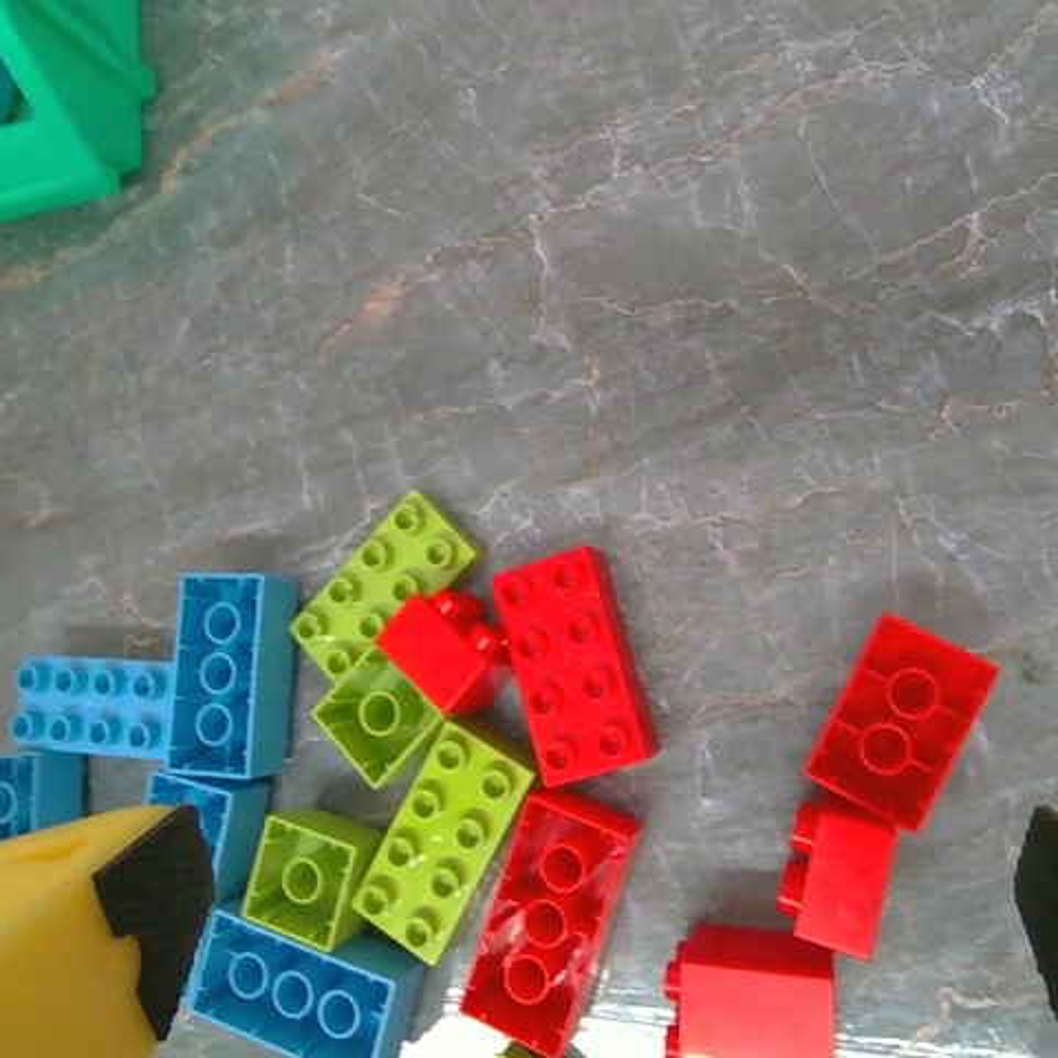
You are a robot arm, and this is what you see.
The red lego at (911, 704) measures 3.0 cm across.
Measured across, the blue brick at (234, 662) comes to 3.7 cm.
